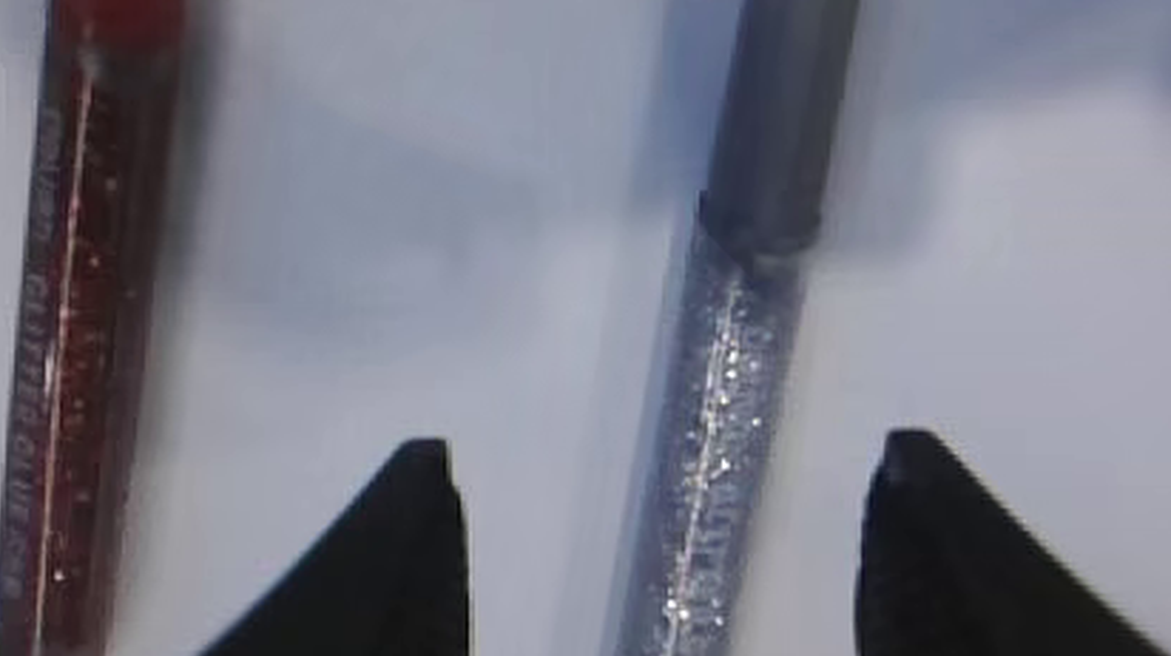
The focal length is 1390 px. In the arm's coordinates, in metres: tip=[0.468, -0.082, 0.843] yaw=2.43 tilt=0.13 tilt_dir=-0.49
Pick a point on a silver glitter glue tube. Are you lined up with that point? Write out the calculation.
Silver glitter glue tube: at (726, 410)
Going straight down, the gripper lands at: (693, 256)
Offset right in the picture ≈ 0.005 m
Offset up in the picture ≈ -0.018 m
Picture right, in the arm's axes = (cos(yaw), sin(yaw)) = (cos(2.43), sin(2.43)) = (-0.757, 0.653)
Picture up, in the arm's axes = (-sin(yaw), cos(yaw)) = (-0.653, -0.757)
Move = offset right × picture right + offset up × picture up = 0.005 × (-0.757, 0.653) + (-0.018) × (-0.653, -0.757) = (0.008, 0.017) m
Goal = tip + move = (0.468, -0.082) + (0.008, 0.017) = (0.476, -0.065) m
Distance to move = √(0.008² + 0.017²) = 0.019 m
Lined up (within 0.02 m)? 0.019 < 0.02, so yes
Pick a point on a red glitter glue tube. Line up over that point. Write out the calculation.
Red glitter glue tube: at (98, 208)
Going straight down, the gripper lands at: (693, 256)
Offset right in the picture ≈ -0.067 m
Offset up in the picture ≈ 0.003 m
Picture right, in the arm's axes = (cos(yaw), sin(yaw)) = (cos(2.43), sin(2.43)) = (-0.757, 0.653)
Picture up, in the arm's axes = (-sin(yaw), cos(yaw)) = (-0.653, -0.757)
Move = offset right × picture right + offset up × picture up = -0.067 × (-0.757, 0.653) + 0.003 × (-0.653, -0.757) = (0.049, -0.046) m
Goal = tip + move = (0.468, -0.082) + (0.049, -0.046) = (0.517, -0.128) m
Distance to move = √(0.049² + (-0.046)²) = 0.067 m
Lined up before moving (within 0.02 m)? 0.067 ≥ 0.02, so no
